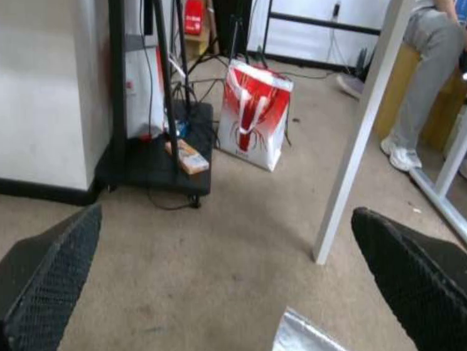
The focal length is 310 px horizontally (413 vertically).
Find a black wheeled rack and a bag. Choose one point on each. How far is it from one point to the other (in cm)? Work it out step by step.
Black wheeled rack: pixel (136, 162), depth ≈ 114.8 cm
Bag: pixel (255, 93), depth ≈ 128.5 cm
Gap across the image ≈ 52.9 cm
Depth gap = 128.5 - 114.8 = 13.7 cm
Straight-line distance = √(gap across the image² + depth gap²) = √(52.9² + 13.7²) = 54.6 cm
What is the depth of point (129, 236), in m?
0.98
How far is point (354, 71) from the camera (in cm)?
281.0
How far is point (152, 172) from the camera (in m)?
1.12
